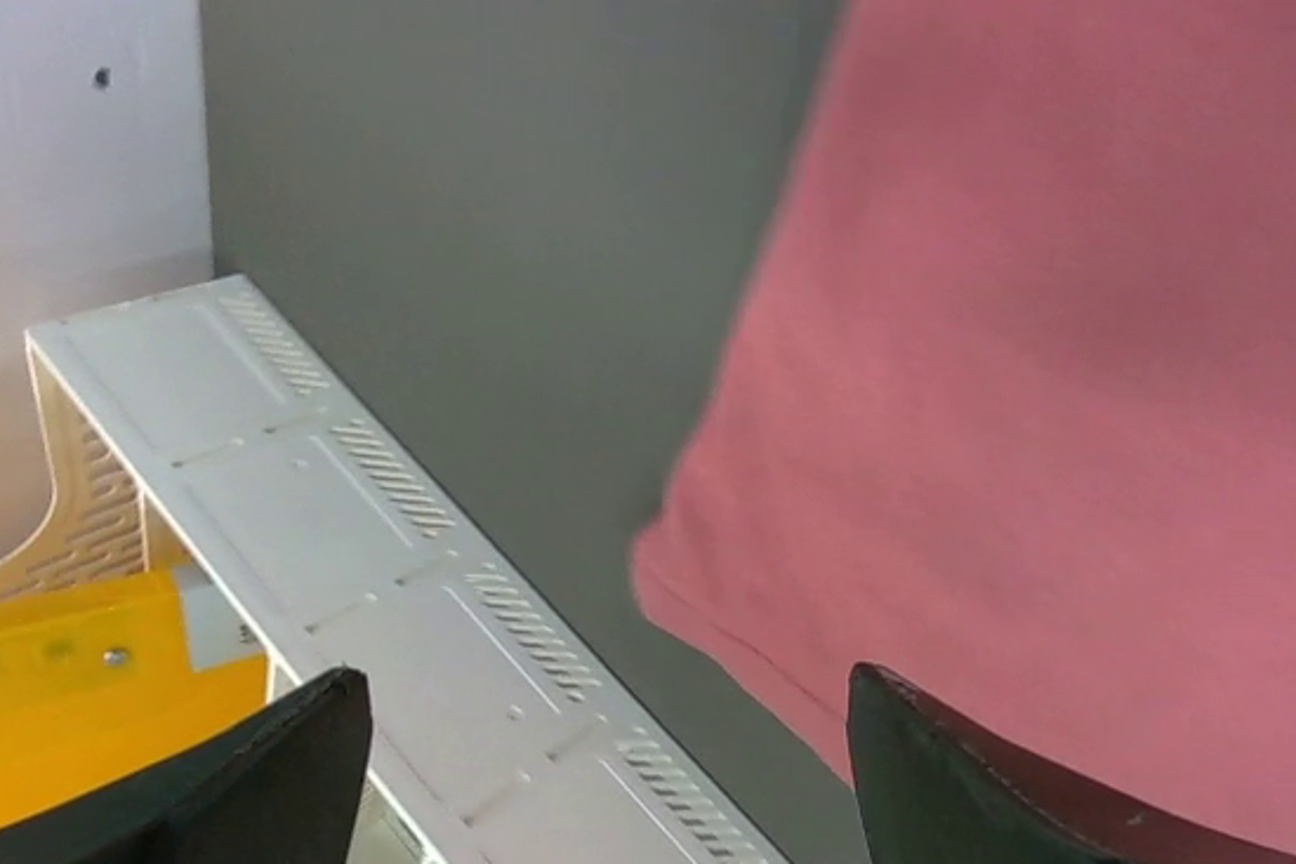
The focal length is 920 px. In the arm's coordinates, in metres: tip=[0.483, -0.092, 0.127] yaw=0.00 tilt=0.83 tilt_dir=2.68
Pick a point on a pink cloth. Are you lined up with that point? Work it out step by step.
Pink cloth: pixel (1014, 457)
Going straight down, the gripper lands at: (916, 488)
Gap right in the image ≈ 0.019 m
Gap up in the image ≈ 0.014 m
Image right, in the arm's axes = (cos(yaw), sin(yaw)) = (cos(0.00), sin(0.00)) = (1.000, 0.000)
Image up, in the arm's axes = (-sin(yaw), cos(yaw)) = (0.000, 1.000)
Move = gap right · image right + gap up · image up = 0.019 · (1.000, 0.000) + 0.014 · (0.000, 1.000) = (0.019, 0.014) m
New position = tip + move = (0.483, -0.092) + (0.019, 0.014) = (0.502, -0.078) m
Distance to move = √(0.019² + 0.014²) = 0.024 m
Lined up (within 0.02 m)? 0.024 ≥ 0.02, so no
